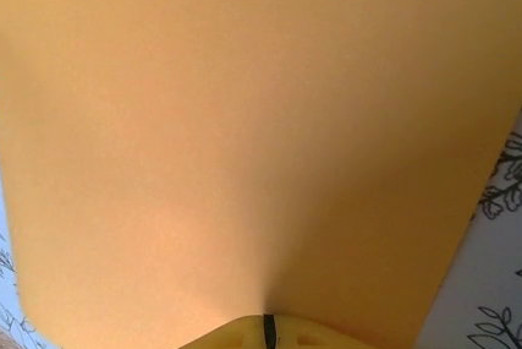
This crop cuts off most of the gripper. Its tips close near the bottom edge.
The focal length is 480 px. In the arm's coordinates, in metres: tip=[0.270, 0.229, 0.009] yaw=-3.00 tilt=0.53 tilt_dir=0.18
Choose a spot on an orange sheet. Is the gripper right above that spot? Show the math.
Orange sheet: pixel (259, 71)
Spot straight below the gripper: (274, 334)
Offset right in the picture ~ 0.000 m
Offset up in the picture ~ 0.054 m
Picture right, in the arm's axes = (cos(yaw), sin(yaw)) = (cos(-3.00), sin(-3.00)) = (-0.990, -0.141)
Picture up, in the arm's axes = (-sin(yaw), cos(yaw)) = (0.141, -0.990)
Move = offset right * picture right + offset up * picture up = 0.000 * (-0.990, -0.141) + 0.054 * (0.141, -0.990) = (0.008, -0.053) m
Target = tip + move = (0.270, 0.229) + (0.008, -0.053) = (0.278, 0.176) m
Distance to move = sqrt(0.008**2 + (-0.053)**2) = 0.054 m
Lined up (within 0.02 m)? 0.054 >= 0.02, so no
